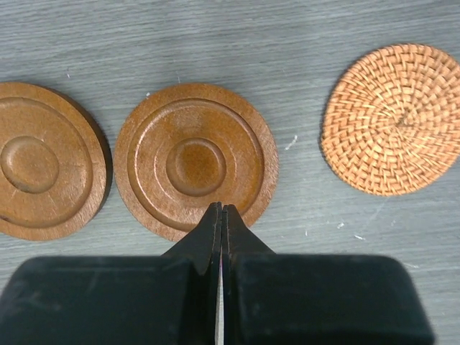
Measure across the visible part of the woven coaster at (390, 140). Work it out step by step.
Actual size: about 9.7 cm
Opposite edges: (390, 46), (390, 195)
Apparent size = 195 - 46 = 149 px
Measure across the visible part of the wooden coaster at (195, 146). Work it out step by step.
Actual size: about 10.8 cm
Opposite edges: (115, 175), (274, 142)
Apparent size = sqrt((274 - 115)^2 + (175 - 142)^2) = 162 px
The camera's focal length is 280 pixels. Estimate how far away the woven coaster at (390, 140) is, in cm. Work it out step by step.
Depth = focal length * actual size / apparent size = 280 * 9.7 / 149 = 18.2 cm
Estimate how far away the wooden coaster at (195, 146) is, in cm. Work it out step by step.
Depth = focal length * actual size / apparent size = 280 * 10.8 / 162 = 18.7 cm
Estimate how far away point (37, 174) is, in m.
0.194
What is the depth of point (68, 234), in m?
0.199
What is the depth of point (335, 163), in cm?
19.0
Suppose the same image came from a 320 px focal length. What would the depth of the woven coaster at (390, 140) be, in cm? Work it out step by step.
Depth = focal length * actual size / apparent size = 320 * 9.7 / 149 = 20.8 cm
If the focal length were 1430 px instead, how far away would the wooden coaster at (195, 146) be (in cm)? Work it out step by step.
Depth = focal length * actual size / apparent size = 1430 * 10.8 / 162 = 95.3 cm
